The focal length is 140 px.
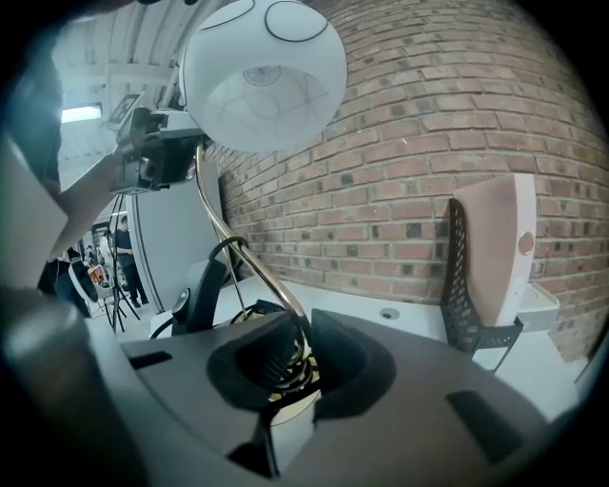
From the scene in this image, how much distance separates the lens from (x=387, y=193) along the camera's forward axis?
0.366 meters

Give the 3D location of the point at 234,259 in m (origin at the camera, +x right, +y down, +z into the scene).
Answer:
(-0.487, 0.119, 0.927)

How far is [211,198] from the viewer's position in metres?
0.782

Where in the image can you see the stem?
(238, 252)

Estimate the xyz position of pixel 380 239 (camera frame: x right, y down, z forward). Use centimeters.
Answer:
(22.8, -0.8, 40.7)

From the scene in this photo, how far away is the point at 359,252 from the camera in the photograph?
1.497ft

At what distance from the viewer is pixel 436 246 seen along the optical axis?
1.026ft

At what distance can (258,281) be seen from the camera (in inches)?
29.05

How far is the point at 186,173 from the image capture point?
0.567ft

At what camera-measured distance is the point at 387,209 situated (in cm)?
37.5

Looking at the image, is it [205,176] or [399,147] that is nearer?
[399,147]

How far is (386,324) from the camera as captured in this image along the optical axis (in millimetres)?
318

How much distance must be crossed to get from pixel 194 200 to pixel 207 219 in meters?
0.138

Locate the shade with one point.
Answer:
(265, 71)

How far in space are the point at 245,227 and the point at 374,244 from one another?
0.701m

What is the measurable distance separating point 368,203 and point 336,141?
233mm

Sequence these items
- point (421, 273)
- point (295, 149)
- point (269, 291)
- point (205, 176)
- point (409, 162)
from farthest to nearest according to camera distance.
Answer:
point (205, 176), point (269, 291), point (295, 149), point (421, 273), point (409, 162)

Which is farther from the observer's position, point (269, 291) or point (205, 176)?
point (205, 176)

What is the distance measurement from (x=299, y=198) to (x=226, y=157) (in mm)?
696
